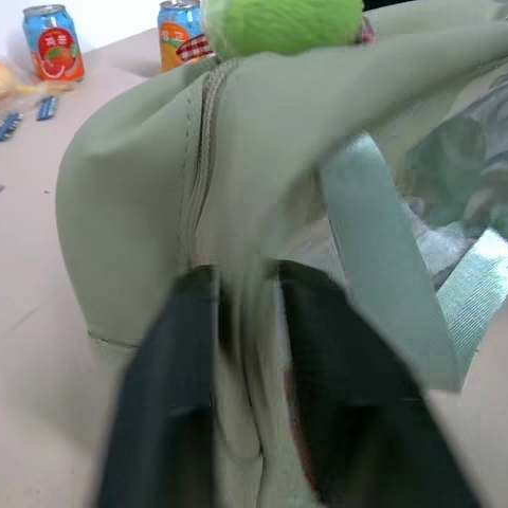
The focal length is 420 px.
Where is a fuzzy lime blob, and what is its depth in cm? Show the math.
Location: (241, 26)
Edge pixels: (205, 29), (359, 29)
Apparent size = 359 - 205 = 154 px
Physical size ≈ 4.4 cm
Distance from the camera = focal length * physical size / apparent size = 420 * 4.4 / 154 = 12.0 cm
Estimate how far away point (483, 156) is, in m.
0.180
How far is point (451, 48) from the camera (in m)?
0.110
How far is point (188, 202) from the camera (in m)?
0.113
